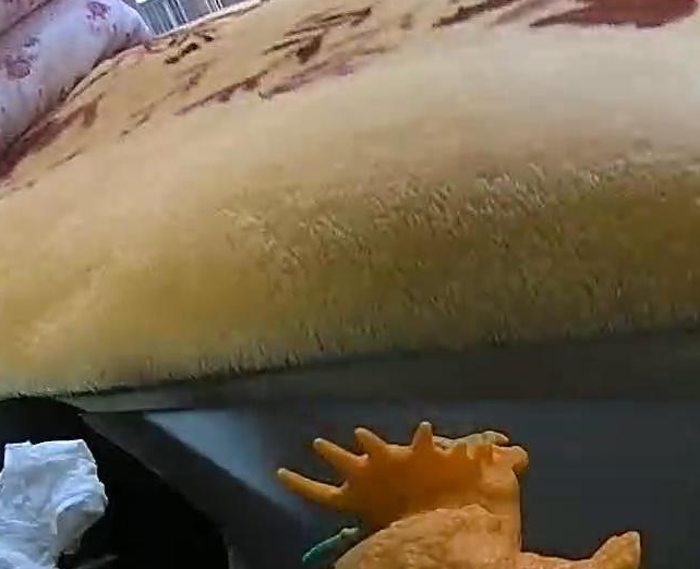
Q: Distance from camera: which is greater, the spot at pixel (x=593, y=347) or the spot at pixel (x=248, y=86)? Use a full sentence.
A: Comparing the spot at pixel (x=248, y=86) and the spot at pixel (x=593, y=347), the more distant object is the spot at pixel (x=248, y=86).
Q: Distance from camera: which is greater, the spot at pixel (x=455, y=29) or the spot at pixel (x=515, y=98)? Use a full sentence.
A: Comparing the spot at pixel (x=515, y=98) and the spot at pixel (x=455, y=29), the more distant object is the spot at pixel (x=455, y=29).
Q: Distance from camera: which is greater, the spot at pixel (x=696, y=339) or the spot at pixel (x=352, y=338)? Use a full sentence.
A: Comparing the spot at pixel (x=352, y=338) and the spot at pixel (x=696, y=339), the more distant object is the spot at pixel (x=352, y=338).
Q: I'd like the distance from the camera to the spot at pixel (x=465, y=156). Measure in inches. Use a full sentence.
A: Seen from the camera, the spot at pixel (x=465, y=156) lies at a depth of 8 inches.
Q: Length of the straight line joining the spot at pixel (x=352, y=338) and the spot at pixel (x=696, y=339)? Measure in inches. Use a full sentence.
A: Between the spot at pixel (x=352, y=338) and the spot at pixel (x=696, y=339), the distance is 4 inches.
